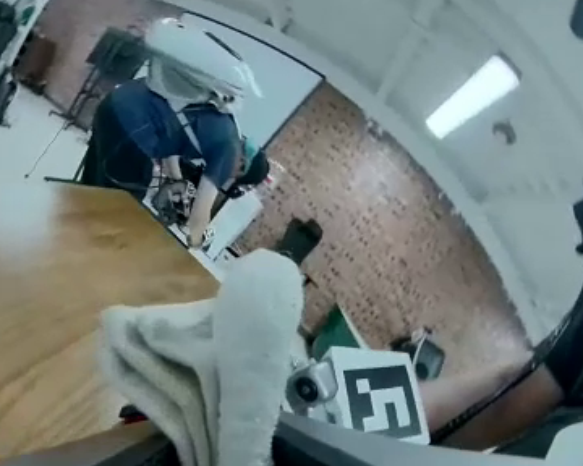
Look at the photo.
point (321, 397) camera distance: 0.149 m.
camera range to point (36, 293): 0.187 m.
cloth pixel: (237, 356)
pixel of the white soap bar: Not in frame.
